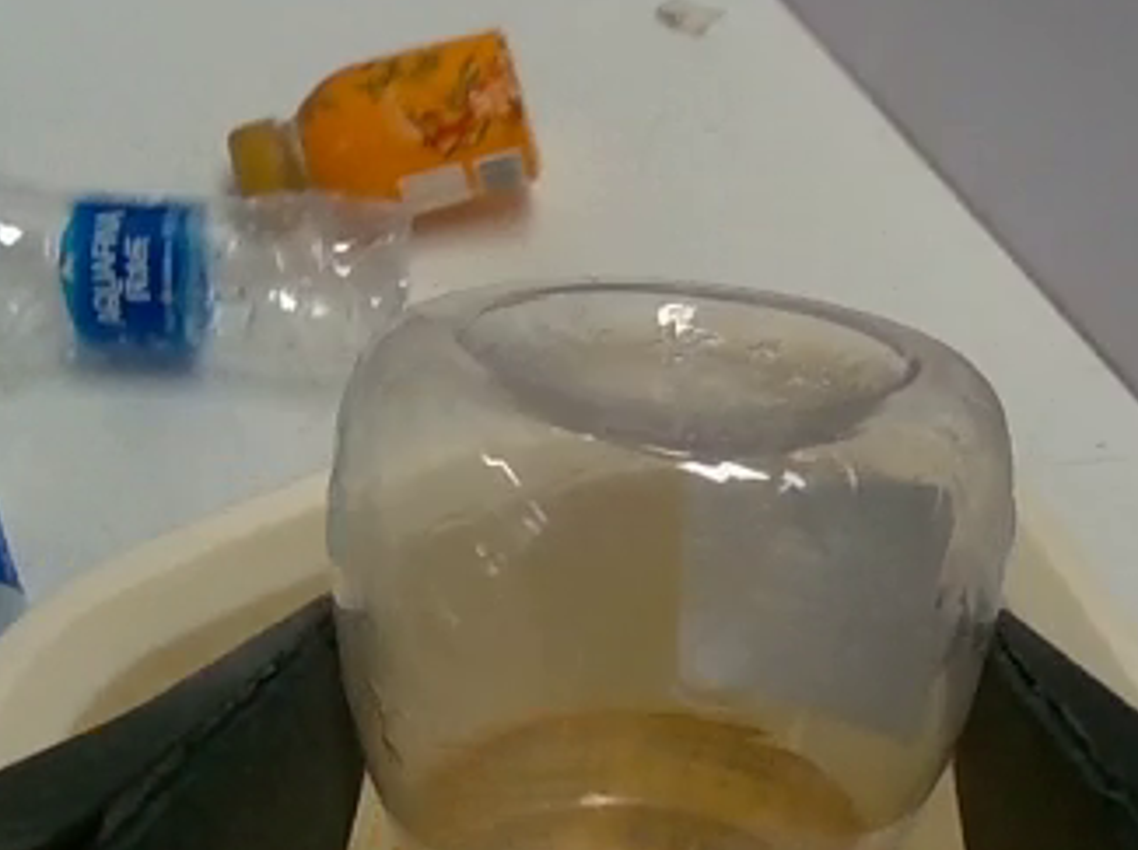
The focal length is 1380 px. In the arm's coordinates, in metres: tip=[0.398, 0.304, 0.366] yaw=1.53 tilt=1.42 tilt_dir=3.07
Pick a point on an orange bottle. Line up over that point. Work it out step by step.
Orange bottle: pixel (418, 131)
Going straight down, the gripper lands at: (660, 628)
Error right in the image ≈ -0.058 m
Error up in the image ≈ 0.320 m
Image right, in the arm's axes = (cos(yaw), sin(yaw)) = (cos(1.53), sin(1.53)) = (0.041, 0.999)
Image up, in the arm's axes = (-sin(yaw), cos(yaw)) = (-0.999, 0.041)
Move = error right × image right + error up × image up = -0.058 × (0.041, 0.999) + 0.320 × (-0.999, 0.041) = (-0.322, -0.045) m
Target = tip + move = (0.398, 0.304) + (-0.322, -0.045) = (0.076, 0.259) m
Length of the move = √((-0.322)² + (-0.045)²) = 0.325 m
Lined up to begin with (within 0.02 m)? 0.325 ≥ 0.02, so no
